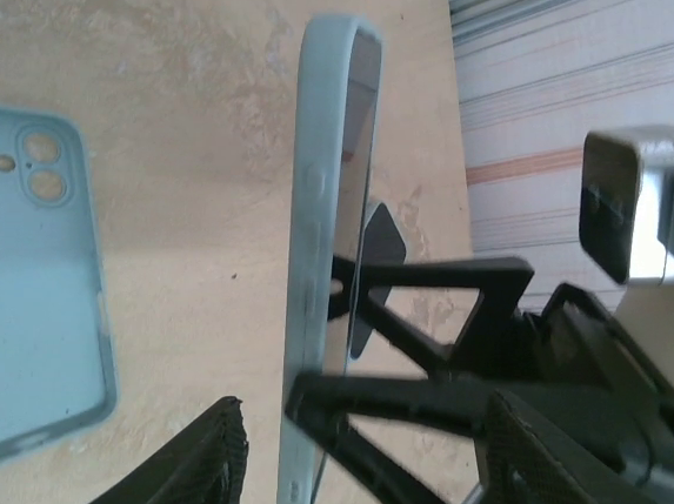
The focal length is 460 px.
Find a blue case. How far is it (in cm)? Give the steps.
Pixel: (49, 358)
Opposite edges: (51, 115), (51, 439)
Apparent span = 439 - 115 = 324 px
Physical span ~ 15.1 cm
Depth = focal length * physical span / apparent span = 460 * 15.1 / 324 = 21.4 cm
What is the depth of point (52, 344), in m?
0.209
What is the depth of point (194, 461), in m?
0.073
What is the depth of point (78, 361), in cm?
21.8
